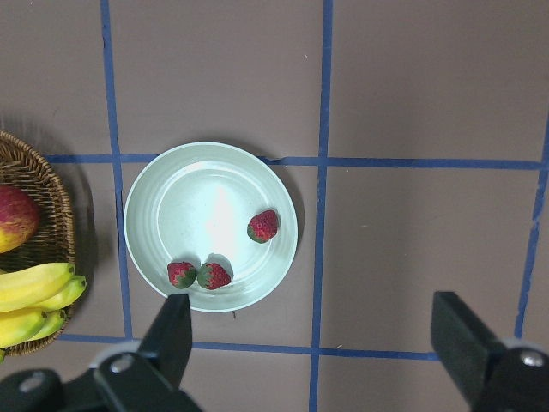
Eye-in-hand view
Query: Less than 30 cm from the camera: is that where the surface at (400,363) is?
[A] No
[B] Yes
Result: A
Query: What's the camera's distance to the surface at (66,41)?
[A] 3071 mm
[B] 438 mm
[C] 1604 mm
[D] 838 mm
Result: B
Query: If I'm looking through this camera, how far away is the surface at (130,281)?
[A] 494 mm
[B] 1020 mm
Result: A
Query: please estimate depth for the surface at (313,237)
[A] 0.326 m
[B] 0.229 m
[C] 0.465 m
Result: C
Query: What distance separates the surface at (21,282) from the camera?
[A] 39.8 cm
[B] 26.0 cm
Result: A
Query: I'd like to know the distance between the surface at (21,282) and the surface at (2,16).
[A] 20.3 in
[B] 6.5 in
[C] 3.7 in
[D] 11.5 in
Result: D
